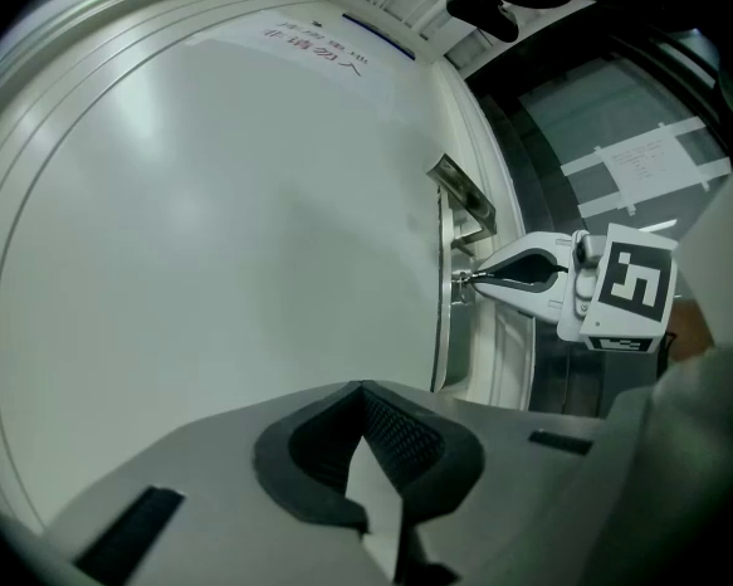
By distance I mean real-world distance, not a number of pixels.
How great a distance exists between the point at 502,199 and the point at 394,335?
346 millimetres

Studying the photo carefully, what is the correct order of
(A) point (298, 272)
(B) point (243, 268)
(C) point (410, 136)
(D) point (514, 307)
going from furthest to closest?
(C) point (410, 136) → (D) point (514, 307) → (A) point (298, 272) → (B) point (243, 268)

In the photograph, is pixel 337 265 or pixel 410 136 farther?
pixel 410 136

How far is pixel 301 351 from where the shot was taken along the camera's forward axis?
0.415 ft

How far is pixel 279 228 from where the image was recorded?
0.128 metres

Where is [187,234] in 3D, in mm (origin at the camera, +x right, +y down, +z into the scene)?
(-116, -38, 93)

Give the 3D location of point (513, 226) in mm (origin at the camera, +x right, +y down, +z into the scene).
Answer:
(274, -121, 292)

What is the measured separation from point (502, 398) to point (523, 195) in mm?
587

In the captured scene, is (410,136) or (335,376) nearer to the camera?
(335,376)

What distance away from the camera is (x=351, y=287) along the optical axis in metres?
0.155

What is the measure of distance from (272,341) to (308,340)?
0.025 m

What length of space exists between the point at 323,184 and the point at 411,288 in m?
0.131

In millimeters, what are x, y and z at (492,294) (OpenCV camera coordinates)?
(135, 2, 184)

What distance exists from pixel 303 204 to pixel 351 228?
0.045m

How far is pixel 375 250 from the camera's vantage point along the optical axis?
17.3 cm

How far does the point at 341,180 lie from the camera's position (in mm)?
162

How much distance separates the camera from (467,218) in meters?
0.220

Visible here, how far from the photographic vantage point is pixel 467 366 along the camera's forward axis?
0.728 ft

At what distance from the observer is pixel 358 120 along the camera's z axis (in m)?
0.186

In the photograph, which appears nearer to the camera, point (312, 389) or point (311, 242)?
point (312, 389)

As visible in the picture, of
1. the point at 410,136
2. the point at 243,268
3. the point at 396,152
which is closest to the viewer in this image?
the point at 243,268

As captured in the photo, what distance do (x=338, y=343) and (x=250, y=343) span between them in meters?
0.063

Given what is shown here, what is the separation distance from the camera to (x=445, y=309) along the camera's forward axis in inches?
8.23
